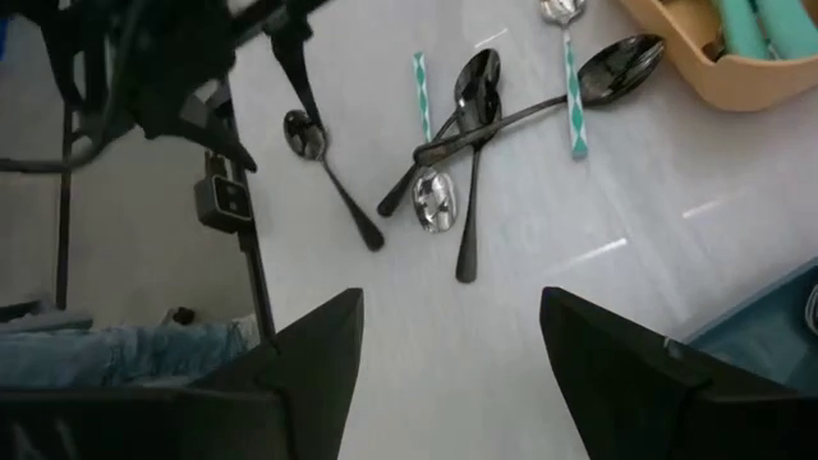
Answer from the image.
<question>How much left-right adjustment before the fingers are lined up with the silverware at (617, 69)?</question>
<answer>Right: 14.3 centimetres.</answer>
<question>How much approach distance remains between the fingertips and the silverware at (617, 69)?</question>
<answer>23.2 centimetres.</answer>
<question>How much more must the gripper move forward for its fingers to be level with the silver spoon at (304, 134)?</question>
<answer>31.9 centimetres.</answer>
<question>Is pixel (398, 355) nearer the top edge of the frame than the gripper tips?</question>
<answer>No.</answer>
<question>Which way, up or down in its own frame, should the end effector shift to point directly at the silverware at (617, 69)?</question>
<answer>Up.</answer>
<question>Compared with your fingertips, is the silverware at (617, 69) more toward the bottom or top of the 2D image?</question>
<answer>Top.</answer>
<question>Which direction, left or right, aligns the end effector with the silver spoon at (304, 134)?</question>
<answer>Left.</answer>
